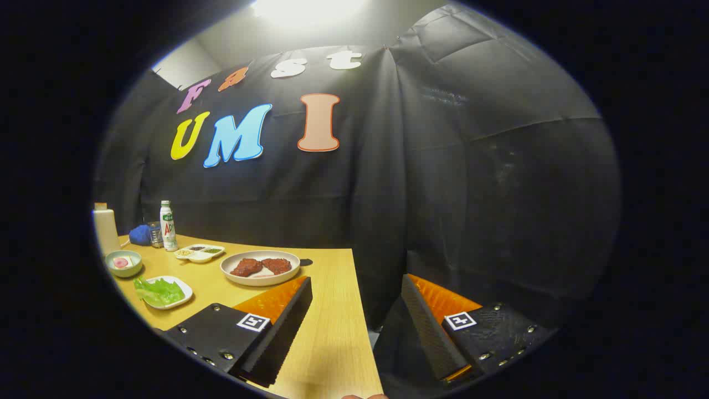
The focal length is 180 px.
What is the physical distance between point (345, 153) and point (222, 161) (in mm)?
549

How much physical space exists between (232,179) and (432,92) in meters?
0.90

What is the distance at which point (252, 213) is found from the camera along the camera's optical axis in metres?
0.62

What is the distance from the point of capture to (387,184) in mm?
644

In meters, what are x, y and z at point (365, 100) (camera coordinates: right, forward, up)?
(0.021, 0.656, 0.529)

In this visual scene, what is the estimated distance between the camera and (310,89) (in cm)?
63.4

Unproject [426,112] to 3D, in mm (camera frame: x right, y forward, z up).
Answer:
(247, 562, 405)

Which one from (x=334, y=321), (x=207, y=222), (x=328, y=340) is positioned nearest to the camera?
(x=328, y=340)

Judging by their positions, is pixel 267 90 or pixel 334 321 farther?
pixel 267 90

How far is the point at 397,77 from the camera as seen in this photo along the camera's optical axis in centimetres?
55.8

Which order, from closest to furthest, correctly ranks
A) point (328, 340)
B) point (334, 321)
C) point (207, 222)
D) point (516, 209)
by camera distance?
point (328, 340) → point (334, 321) → point (516, 209) → point (207, 222)

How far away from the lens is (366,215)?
65.2cm

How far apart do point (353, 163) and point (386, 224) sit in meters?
0.28

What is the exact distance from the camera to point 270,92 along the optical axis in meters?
0.61

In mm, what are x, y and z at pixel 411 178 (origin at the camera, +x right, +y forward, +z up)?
(186, 639, 118)

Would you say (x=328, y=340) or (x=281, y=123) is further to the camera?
(x=281, y=123)

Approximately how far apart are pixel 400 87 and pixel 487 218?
65.6cm

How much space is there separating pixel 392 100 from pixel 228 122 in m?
0.76

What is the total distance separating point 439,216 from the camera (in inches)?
22.84

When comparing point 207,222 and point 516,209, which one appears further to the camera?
point 207,222

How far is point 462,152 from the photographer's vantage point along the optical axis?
1.752ft

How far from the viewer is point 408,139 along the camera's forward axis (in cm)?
62.4

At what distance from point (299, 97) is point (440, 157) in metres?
0.66
